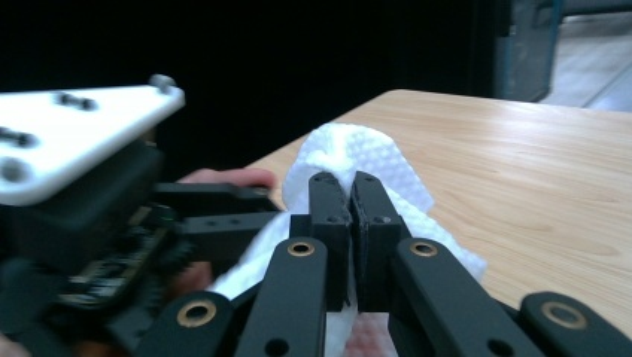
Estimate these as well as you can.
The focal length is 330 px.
Prompt: hey which is further back, the spot at pixel (625, 64) or the crumpled white paper wipe @ (351, 159)
Response: The spot at pixel (625, 64)

Prompt: Depth check: which is nearer the camera, the spot at pixel (257, 182) or the spot at pixel (543, 183)?
Response: The spot at pixel (257, 182)

Prompt: nearer the camera? the spot at pixel (482, 63) or the spot at pixel (102, 165)
Response: The spot at pixel (102, 165)

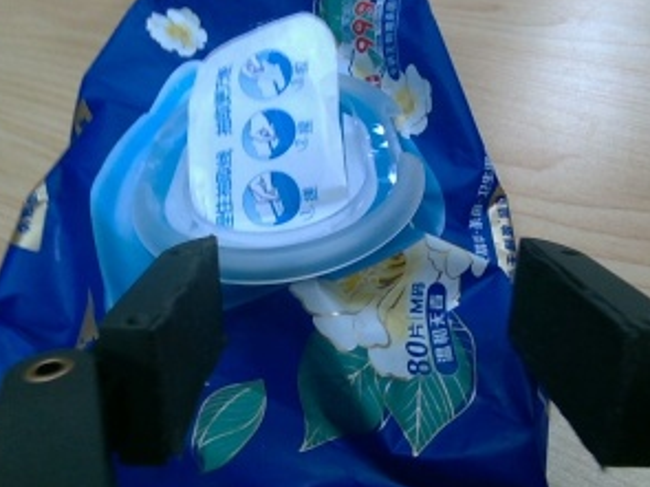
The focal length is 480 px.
Prompt: hey which is further back, the spot at pixel (549, 263) or the pack @ (347, 349)
Response: The pack @ (347, 349)

Prompt: Depth check: which is nearer the camera, the spot at pixel (461, 408) or the spot at pixel (408, 309)?
Response: The spot at pixel (461, 408)

Prompt: nearer the camera? the spot at pixel (142, 338) or the spot at pixel (468, 430)
Response: The spot at pixel (142, 338)

